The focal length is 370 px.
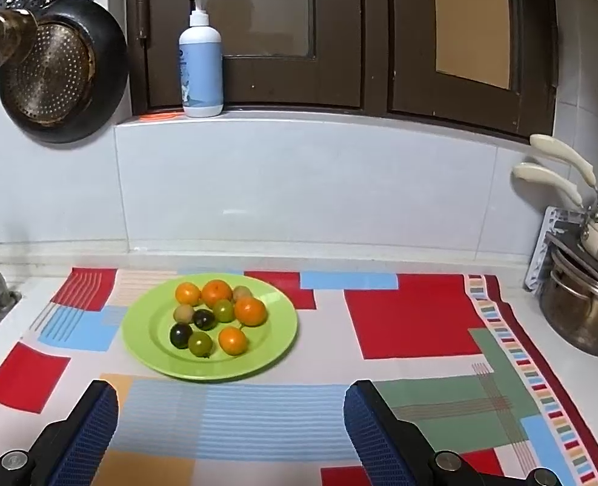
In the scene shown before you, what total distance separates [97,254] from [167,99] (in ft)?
0.899

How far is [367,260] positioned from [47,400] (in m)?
0.480

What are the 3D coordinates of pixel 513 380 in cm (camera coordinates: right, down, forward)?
(28.3, 16.2, 39.8)

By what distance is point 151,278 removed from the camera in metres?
0.535

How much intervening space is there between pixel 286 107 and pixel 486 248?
0.409 meters

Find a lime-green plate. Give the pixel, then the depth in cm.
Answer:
(272,345), 41.8 cm

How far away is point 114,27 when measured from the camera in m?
0.395

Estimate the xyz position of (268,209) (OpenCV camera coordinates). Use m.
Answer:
(-0.044, -0.049, 0.548)

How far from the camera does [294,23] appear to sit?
0.516 m

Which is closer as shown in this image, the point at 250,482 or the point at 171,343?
the point at 250,482

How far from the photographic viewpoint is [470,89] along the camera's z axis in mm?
552

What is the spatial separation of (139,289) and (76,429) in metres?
0.482

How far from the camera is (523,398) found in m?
0.370

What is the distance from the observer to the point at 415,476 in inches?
2.78

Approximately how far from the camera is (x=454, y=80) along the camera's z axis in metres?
0.545

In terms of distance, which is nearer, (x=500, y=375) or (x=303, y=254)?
(x=500, y=375)

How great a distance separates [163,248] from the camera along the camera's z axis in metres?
0.558
